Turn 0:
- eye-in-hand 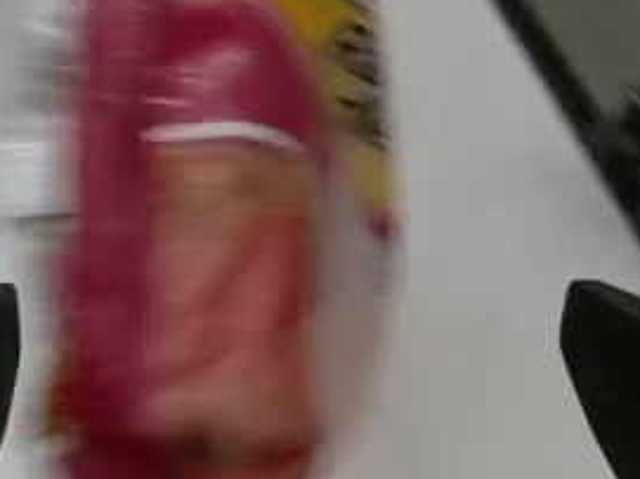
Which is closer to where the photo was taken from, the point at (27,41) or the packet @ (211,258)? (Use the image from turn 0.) The packet @ (211,258)
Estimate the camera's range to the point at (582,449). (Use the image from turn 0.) 28.0 centimetres
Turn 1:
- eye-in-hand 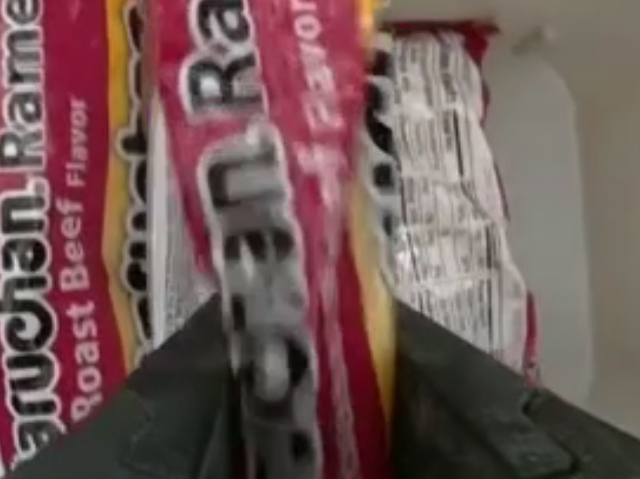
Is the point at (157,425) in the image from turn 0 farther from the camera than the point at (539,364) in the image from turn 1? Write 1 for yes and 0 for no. 0
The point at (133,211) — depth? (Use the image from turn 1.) 12.7 centimetres
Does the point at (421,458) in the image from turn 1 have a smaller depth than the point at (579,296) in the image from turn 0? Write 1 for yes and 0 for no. 1
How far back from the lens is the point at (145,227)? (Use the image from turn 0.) 8.2 centimetres
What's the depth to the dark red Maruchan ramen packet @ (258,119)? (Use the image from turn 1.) 8.0 centimetres
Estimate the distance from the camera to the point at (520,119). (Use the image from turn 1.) 26.3 centimetres
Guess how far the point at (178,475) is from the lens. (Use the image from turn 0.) 8.4 centimetres
